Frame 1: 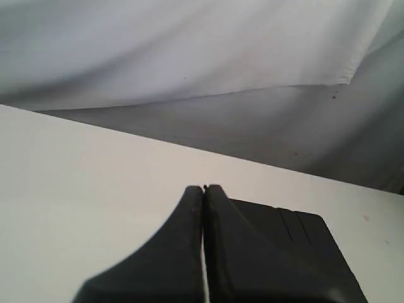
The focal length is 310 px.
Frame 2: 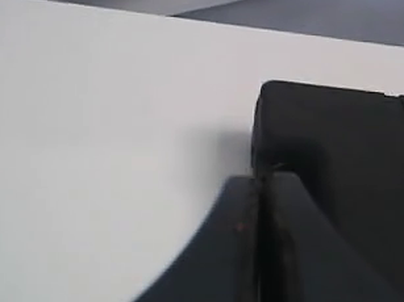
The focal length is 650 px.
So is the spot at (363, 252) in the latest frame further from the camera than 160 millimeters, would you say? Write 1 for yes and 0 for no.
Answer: 1
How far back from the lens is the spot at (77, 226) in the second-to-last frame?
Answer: 473 millimeters
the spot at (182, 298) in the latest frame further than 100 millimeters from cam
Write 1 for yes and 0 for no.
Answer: 0
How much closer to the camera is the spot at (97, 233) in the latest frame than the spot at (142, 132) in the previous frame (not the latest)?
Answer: 582 millimeters
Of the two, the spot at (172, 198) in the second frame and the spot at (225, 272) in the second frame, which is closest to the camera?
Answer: the spot at (225, 272) in the second frame
